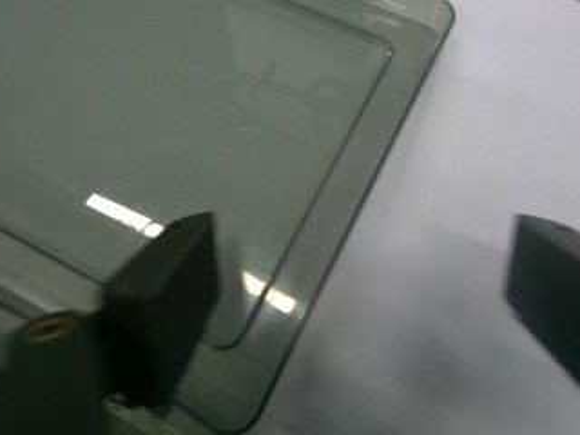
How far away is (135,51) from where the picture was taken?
14.5cm

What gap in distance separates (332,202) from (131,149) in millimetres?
71

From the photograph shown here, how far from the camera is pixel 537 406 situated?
108 mm

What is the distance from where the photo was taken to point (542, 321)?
0.076 metres

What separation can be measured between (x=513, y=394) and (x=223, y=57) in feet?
0.467

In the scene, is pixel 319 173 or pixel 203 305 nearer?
pixel 203 305

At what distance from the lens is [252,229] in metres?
0.129

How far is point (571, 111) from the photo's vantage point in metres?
0.118

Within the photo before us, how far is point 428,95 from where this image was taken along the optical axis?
126 millimetres

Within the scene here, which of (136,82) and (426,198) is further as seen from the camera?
(136,82)

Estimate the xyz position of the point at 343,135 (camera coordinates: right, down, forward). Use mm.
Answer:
(18, -27, 129)

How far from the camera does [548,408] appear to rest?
0.107 metres

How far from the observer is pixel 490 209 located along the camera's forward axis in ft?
0.385

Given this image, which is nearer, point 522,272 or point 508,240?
point 522,272

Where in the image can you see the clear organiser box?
[124, 136]

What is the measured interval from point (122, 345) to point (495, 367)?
0.101 metres

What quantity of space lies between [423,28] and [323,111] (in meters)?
0.044

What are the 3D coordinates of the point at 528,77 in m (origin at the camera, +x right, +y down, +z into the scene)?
(0.078, -0.046, 0.121)
